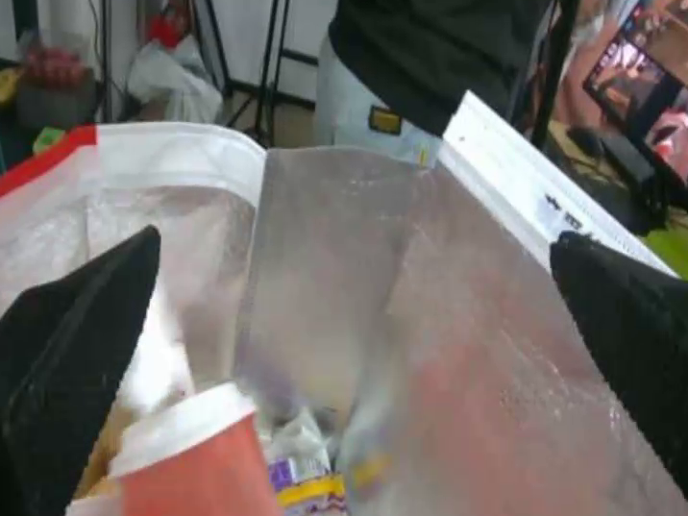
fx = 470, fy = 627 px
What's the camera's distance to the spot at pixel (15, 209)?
19.4 cm.

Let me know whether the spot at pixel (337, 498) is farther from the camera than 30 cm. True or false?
True.

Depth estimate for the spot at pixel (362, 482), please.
40.6 cm.

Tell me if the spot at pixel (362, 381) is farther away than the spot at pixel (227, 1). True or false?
False.

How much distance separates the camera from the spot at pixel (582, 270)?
10.9 cm.

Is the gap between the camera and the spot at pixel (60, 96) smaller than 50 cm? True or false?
False.

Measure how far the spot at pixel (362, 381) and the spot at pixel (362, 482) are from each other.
6.7 cm.

